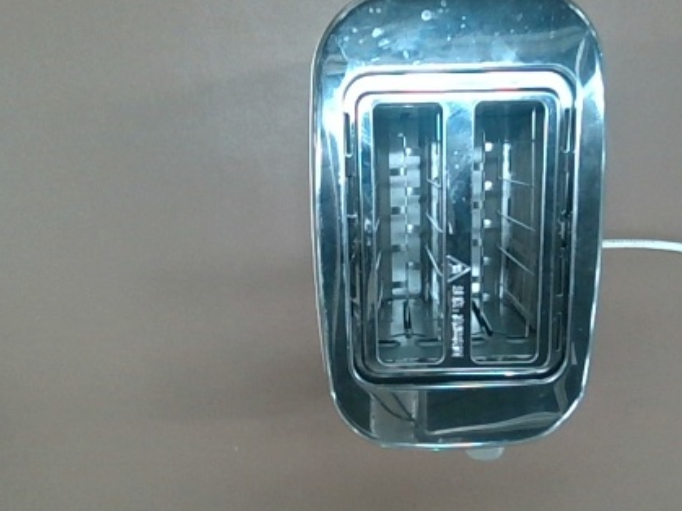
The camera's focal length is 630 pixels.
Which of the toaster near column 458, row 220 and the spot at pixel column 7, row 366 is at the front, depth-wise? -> The toaster near column 458, row 220, by the look of it.
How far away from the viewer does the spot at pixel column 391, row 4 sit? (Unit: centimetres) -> Estimated at 31.9 cm.
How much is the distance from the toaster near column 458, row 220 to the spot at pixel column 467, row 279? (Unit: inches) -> Estimated: 1.2 in.
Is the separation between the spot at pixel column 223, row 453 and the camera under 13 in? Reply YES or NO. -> NO
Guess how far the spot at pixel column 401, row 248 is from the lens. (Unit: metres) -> Somewhere near 0.429 m.
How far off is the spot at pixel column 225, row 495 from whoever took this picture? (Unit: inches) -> 22.2 in or so.
